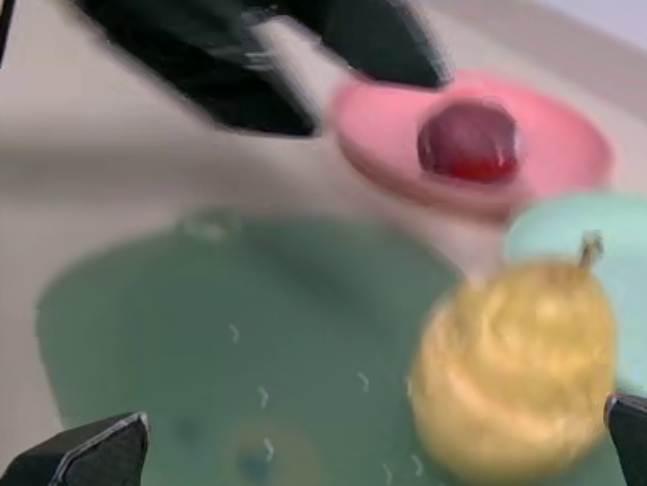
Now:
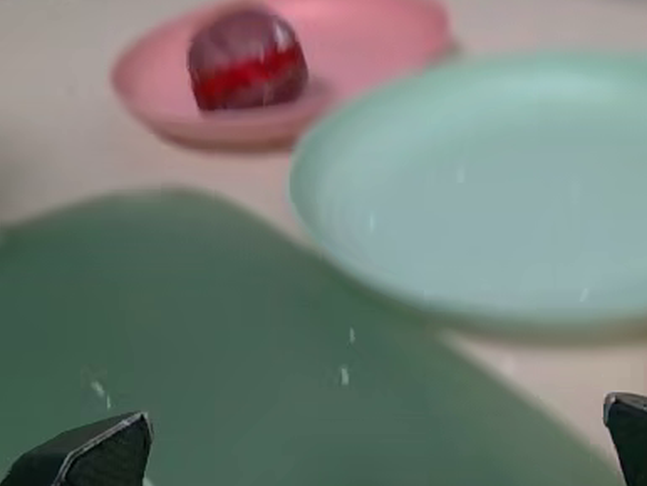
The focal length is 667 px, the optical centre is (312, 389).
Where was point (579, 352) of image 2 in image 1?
out of view
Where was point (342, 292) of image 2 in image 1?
hidden
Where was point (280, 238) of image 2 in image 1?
hidden
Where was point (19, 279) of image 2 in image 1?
[262, 262]
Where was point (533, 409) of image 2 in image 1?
out of view
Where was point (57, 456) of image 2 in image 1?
on the gripper
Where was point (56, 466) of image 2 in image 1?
on the gripper
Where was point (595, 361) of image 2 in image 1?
out of view
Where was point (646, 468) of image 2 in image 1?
on the gripper
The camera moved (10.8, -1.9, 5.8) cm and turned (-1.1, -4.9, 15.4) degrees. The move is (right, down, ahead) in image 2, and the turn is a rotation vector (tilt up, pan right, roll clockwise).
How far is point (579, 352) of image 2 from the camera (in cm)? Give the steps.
In image 1: out of view, so can't triangulate
Depth by eye ≈ 20.6 cm
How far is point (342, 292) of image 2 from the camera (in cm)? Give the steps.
In image 1: hidden, so can't triangulate
Depth by eye ≈ 23.9 cm
